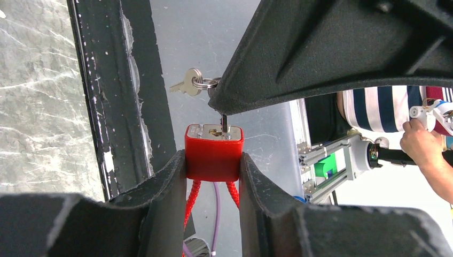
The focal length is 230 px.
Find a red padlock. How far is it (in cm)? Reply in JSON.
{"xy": [214, 146], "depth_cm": 12.8}
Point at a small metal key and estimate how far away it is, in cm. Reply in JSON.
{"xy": [184, 87], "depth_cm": 12.2}
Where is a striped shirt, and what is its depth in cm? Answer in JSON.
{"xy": [376, 106], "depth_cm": 77.4}
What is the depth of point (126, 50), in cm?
37.1
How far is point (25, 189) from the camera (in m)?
0.28
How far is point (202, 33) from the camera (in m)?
0.47
